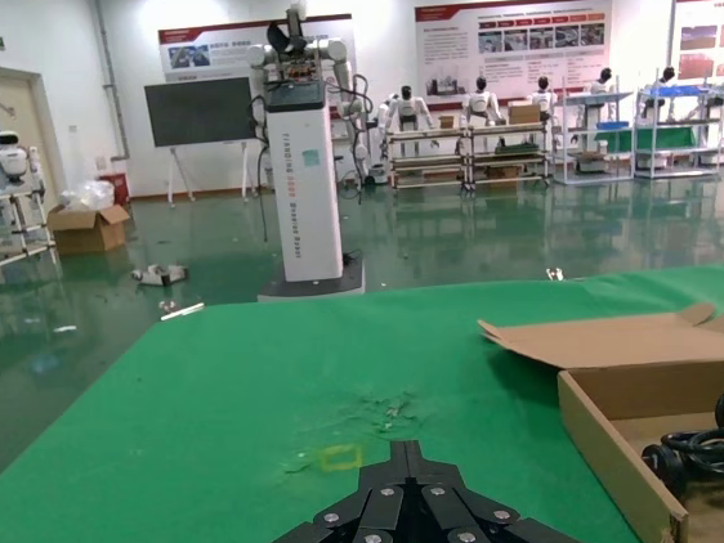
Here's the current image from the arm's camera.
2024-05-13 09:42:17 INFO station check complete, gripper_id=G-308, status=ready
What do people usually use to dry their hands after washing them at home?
A towel

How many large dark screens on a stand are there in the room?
There is one large dark screen on a stand.

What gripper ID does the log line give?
G-308

The glossy floor at [116, 337] is how far from pixel [44, 328]?
2 feet.

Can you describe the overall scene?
A black gripper points over a green-covered work surface with an open cardboard box on the right. Behind it is a bright room with a shiny green floor, a tall white robot and several humanoid robots near shelves. Posters with red and white designs hang on the back wall.

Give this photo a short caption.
Robotics workshop seen from a gripper

